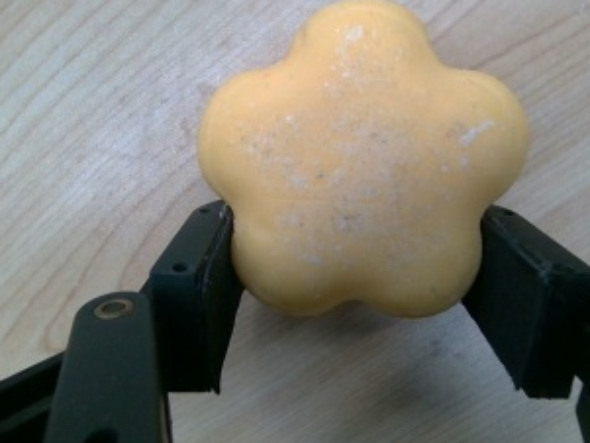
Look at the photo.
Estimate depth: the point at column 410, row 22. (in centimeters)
approx. 7.3 cm
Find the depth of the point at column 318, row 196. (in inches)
approx. 2.9 in
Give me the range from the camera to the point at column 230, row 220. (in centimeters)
approx. 8.3 cm
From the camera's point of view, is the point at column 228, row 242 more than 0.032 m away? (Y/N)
Y
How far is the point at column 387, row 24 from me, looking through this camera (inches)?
approx. 2.8 in
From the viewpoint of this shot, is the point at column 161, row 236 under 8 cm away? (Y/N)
N
